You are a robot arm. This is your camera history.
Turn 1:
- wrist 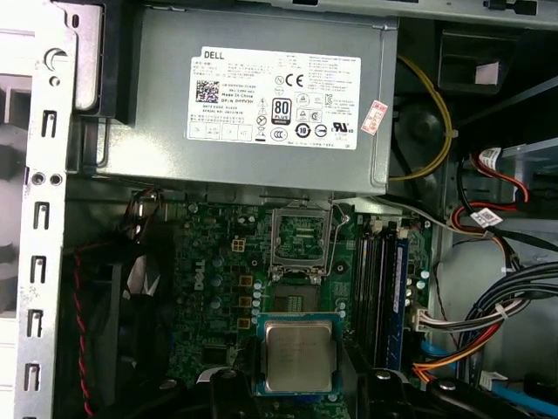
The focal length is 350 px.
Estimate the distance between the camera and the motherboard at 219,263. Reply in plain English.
It's about 11.6 inches away.
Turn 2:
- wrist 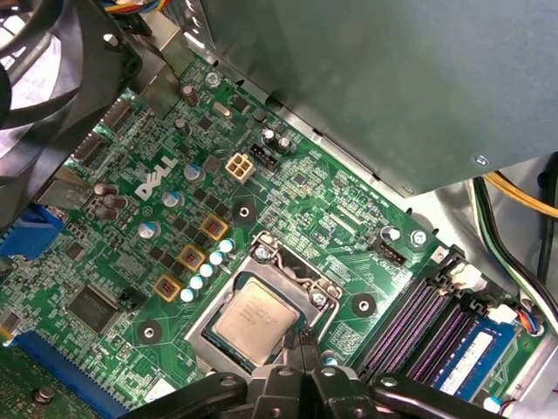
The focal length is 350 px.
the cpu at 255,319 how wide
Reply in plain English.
My estimate is 1.2 inches.
